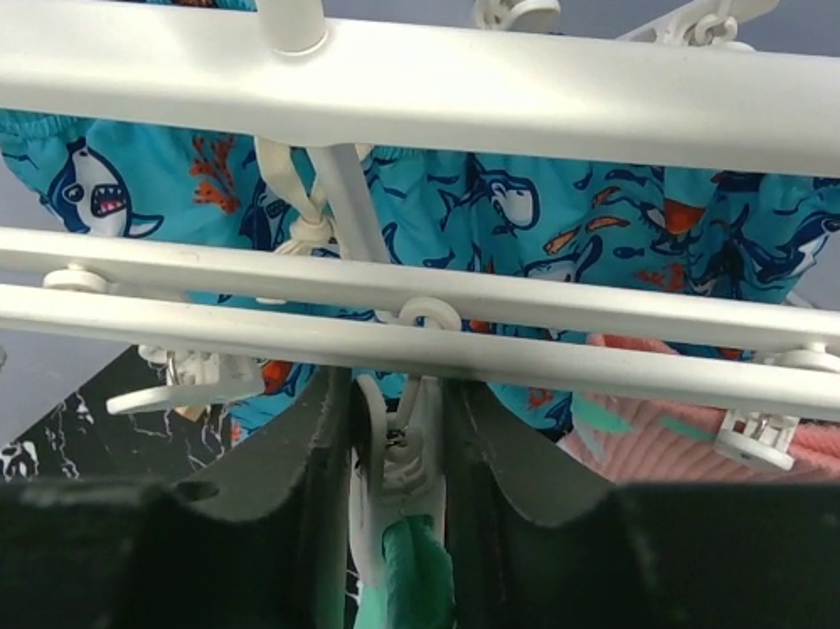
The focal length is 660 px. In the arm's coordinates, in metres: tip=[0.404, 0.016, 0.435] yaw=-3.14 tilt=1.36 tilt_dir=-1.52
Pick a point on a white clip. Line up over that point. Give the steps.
White clip: pixel (754, 438)
Spot straight below the gripper: (399, 370)
Gap right in the picture ≈ 0.074 m
Gap up in the picture ≈ -0.017 m
Picture right, in the arm's axes = (cos(yaw), sin(yaw)) = (cos(-3.14), sin(-3.14)) = (-1.000, -0.002)
Picture up, in the arm's axes = (-sin(yaw), cos(yaw)) = (0.002, -1.000)
Move = gap right · picture right + gap up · picture up = 0.074 · (-1.000, -0.002) + (-0.017) · (0.002, -1.000) = (-0.074, 0.017) m
Goal = tip + move = (0.404, 0.016) + (-0.074, 0.017) = (0.330, 0.033) m
Distance to move = √((-0.074)² + 0.017²) = 0.076 m
Lined up to begin with (within 0.02 m)? 0.076 ≥ 0.02, so no
